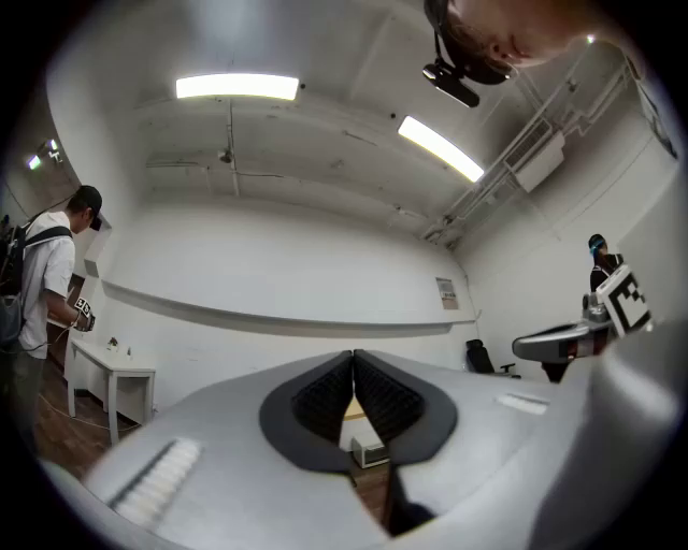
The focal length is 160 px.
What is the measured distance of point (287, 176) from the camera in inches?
68.30

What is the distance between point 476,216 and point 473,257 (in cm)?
77.9

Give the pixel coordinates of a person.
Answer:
(48, 291)

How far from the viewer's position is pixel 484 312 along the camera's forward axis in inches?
88.08

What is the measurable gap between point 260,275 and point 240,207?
42.48 inches

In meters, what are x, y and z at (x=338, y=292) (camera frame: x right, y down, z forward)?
(-0.085, 0.215, 1.743)

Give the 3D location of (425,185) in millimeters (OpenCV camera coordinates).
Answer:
(1187, -1318, 2116)

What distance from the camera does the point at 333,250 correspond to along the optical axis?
78.85 inches

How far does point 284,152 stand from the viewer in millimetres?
1670

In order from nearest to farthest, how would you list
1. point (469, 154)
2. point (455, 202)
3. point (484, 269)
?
point (469, 154) → point (455, 202) → point (484, 269)

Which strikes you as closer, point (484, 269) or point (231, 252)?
point (231, 252)

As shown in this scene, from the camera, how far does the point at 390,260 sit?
2.262 m

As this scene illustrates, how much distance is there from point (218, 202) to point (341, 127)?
1.834m

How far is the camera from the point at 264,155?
1664 mm

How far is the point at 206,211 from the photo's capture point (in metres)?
1.641

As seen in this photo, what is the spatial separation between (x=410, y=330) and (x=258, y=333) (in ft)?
5.923

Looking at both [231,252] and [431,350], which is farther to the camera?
[431,350]

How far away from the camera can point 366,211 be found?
92.45 inches
